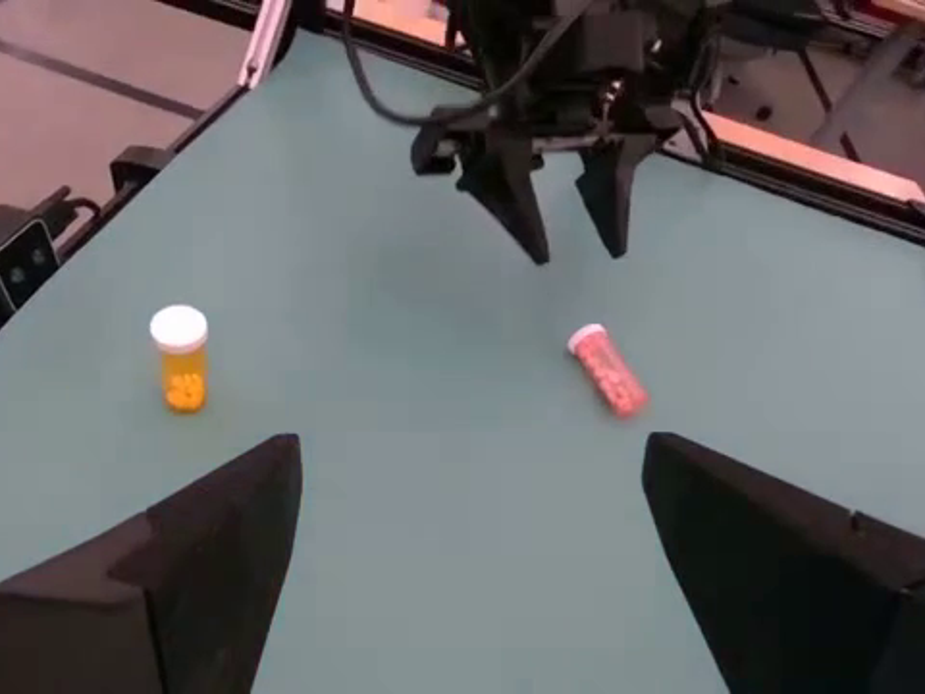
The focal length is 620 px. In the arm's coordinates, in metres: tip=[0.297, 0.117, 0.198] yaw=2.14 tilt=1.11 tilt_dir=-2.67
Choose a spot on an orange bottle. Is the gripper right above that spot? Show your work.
Orange bottle: at (180, 361)
Where the gripper would land: below the image
Gap right in the image: about -0.098 m
Gap up in the image: about 0.146 m
Image right, in the arm's axes = (cos(yaw), sin(yaw)) = (cos(2.14), sin(2.14)) = (-0.539, 0.842)
Image up, in the arm's axes = (-sin(yaw), cos(yaw)) = (-0.842, -0.539)
Move = gap right * image right + gap up * image up = -0.098 * (-0.539, 0.842) + 0.146 * (-0.842, -0.539) = (-0.070, -0.161) m
Goal = tip + move = (0.297, 0.117) + (-0.070, -0.161) = (0.227, -0.044) m
Distance to move = sqrt((-0.070)^2 + (-0.161)^2) = 0.176 m
Lined up (within 0.02 m)? 0.176 >= 0.02, so no
